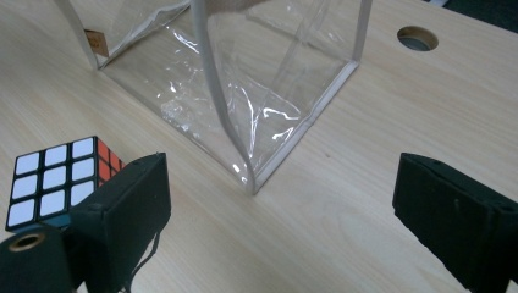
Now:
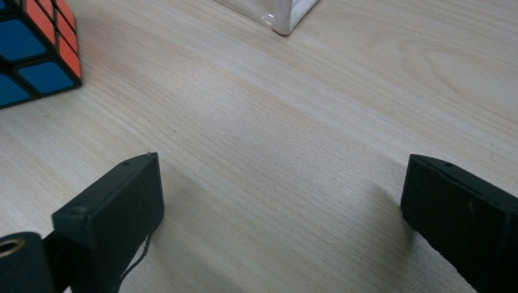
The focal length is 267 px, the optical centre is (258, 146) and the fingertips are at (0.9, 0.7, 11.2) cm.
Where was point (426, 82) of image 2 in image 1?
[334, 236]
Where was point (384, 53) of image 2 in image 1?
[312, 211]
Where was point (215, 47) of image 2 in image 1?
[210, 199]
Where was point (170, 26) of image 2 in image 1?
[184, 180]
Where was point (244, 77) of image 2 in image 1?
[225, 225]
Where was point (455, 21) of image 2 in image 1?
[364, 186]
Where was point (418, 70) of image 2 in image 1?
[330, 226]
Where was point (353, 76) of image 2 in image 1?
[290, 229]
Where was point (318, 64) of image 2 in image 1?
[270, 218]
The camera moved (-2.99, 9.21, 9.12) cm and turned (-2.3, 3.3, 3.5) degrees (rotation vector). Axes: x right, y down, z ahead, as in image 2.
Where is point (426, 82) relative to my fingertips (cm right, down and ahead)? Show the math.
In image 1: (334, 236)
Lens distortion: small
Corrected for the turn = (334, 236) rotated by (2.3, -3.3, -3.5) degrees = (322, 219)
Parallax in y = 219 - 82 = 137 px
Pixels from centre = 219 - 146 = 73 px
Depth = (focal length * move down - pixels from centre * move ahead) / parallax = (267 * 9.21 - 73 * 9.12) / 137 = (2459.07 - 665.76) / 137 = 1793.31 / 137 = 13.1 cm
Right of the camera: about 8.4 cm
Down from the camera: about -3.2 cm
From the fingertips = (right, down, depth) - fingertips = (8.4, -3.2, 13.1) - (0.9, 0.7, 11.2) = (7.5, -3.9, 1.9) cm
Between the fingers? no
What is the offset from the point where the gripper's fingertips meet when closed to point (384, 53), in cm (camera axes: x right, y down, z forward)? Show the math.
In image 1: (312, 211)
Lens distortion: small
Corrected for the turn = (312, 211) rotated by (2.3, -3.3, -3.5) degrees = (299, 196)
Parallax in y = 196 - 53 = 143 px
Pixels from centre = 196 - 146 = 50 px
Depth = (focal length * move down - pixels from centre * move ahead) / parallax = (267 * 9.21 - 50 * 9.12) / 143 = (2459.07 - 456) / 143 = 2003.07 / 143 = 14.0 cm
Right of the camera = (x - centre x) * depth / focal length = (384 - 258) * 14.0 / 267 = 6.6 cm
Down from the camera = (y - centre y) * depth / focal length = (53 - 146) * 14.0 / 267 = -4.9 cm
From the fingertips = (right, down, depth) - fingertips = (6.6, -4.9, 14.0) - (0.9, 0.7, 11.2) = (5.7, -5.6, 2.8) cm
Between the fingers? no
